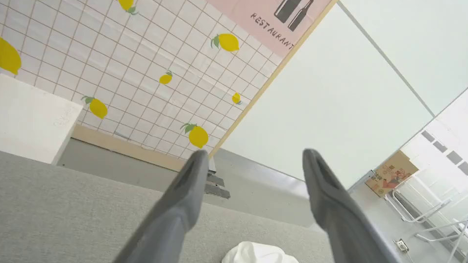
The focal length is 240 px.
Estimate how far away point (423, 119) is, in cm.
135.6
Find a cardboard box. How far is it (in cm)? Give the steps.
Pixel: (395, 170)
Opposite edges: (372, 189), (408, 159)
Size in the image = sqrt((408 - 372)**2 + (189 - 159)**2) = 47 px
True size ~ 47.6 cm
Depth = focal length * true size / size in the image = 240 * 47.6 / 47 = 243.1 cm
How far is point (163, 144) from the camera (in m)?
0.856
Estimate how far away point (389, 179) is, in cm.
251.8
